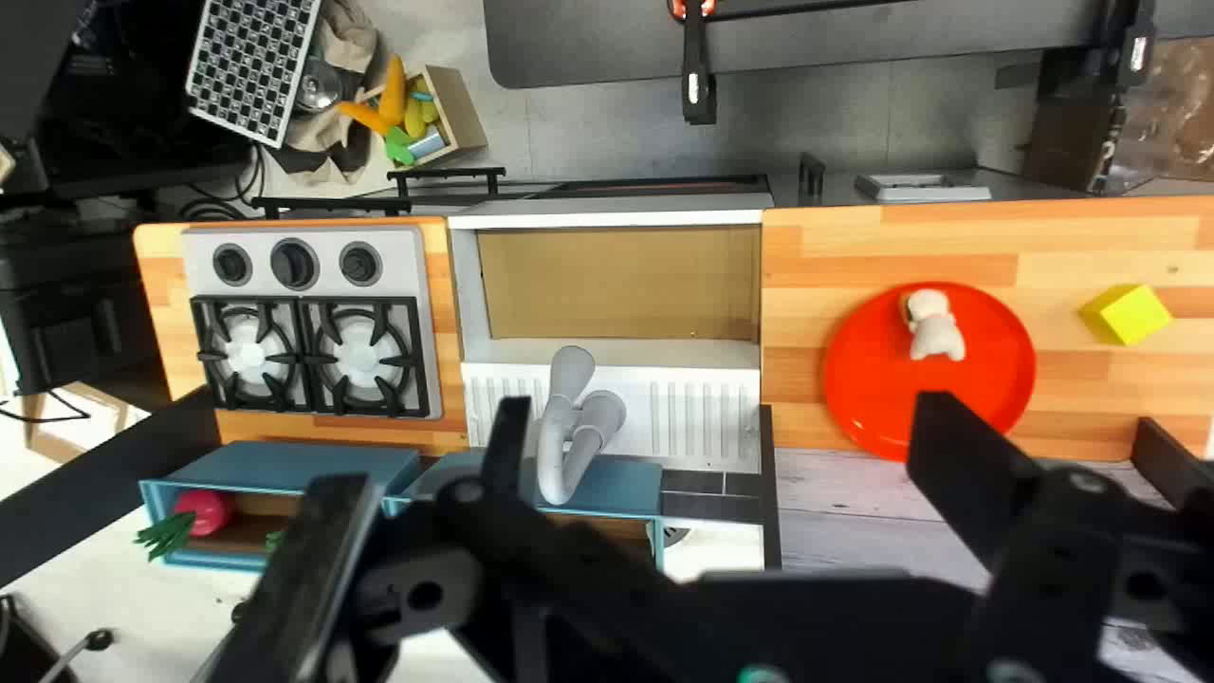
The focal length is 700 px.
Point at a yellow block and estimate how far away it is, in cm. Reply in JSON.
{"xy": [1126, 314], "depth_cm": 59.9}
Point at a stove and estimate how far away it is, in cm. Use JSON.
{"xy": [397, 256], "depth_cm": 74.7}
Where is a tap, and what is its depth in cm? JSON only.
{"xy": [552, 454], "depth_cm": 51.9}
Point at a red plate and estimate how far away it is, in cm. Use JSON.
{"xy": [872, 378], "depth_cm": 67.1}
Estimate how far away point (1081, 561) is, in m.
0.09
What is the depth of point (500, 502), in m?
0.11
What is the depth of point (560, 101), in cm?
126.9
